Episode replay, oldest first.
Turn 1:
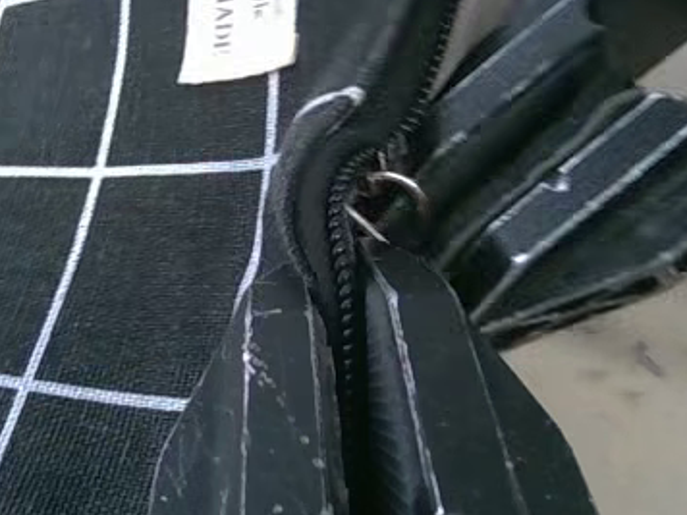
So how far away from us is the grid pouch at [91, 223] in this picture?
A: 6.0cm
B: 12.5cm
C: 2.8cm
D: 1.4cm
B

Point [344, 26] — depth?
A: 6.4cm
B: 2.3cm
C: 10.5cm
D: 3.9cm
C

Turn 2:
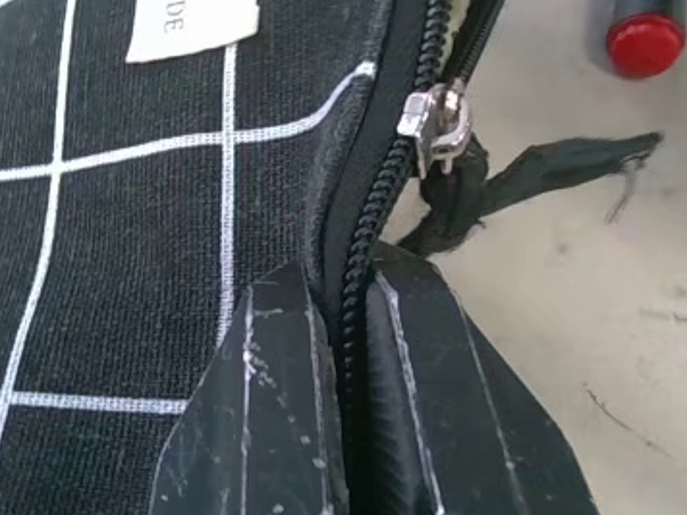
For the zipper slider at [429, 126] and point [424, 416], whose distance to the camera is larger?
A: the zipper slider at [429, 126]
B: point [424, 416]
A

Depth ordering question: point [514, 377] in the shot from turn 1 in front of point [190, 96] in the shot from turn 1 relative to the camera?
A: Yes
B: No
A

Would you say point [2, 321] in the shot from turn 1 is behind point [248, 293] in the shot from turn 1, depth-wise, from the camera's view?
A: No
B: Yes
B

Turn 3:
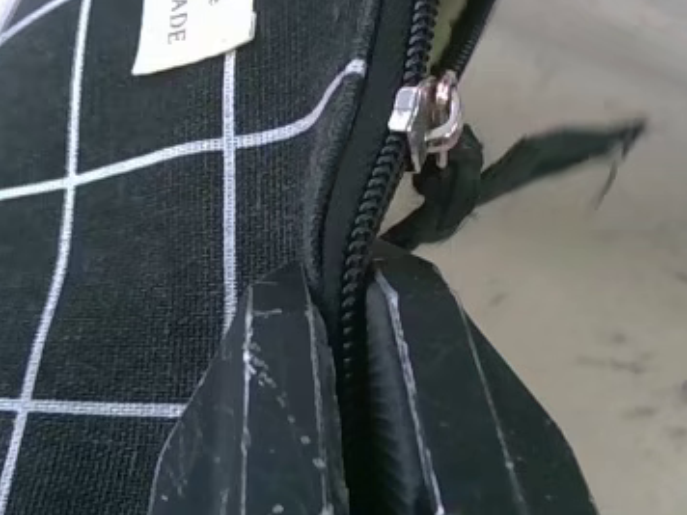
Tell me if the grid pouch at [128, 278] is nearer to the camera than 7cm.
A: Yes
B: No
B

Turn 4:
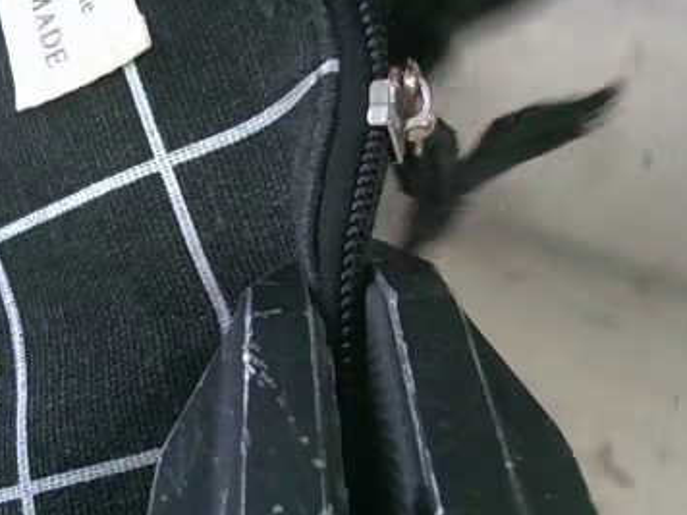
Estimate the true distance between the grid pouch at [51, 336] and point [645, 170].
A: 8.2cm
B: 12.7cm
B

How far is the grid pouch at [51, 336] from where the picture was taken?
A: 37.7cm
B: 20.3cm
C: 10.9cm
C

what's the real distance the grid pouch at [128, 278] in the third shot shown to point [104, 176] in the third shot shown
2.3cm

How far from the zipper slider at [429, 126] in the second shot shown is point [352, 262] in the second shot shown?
2.1cm

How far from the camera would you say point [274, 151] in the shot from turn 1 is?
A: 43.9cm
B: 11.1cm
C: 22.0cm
B

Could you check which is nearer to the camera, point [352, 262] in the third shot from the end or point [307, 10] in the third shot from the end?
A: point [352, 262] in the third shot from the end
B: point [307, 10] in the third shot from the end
A

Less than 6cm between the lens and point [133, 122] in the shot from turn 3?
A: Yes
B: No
B

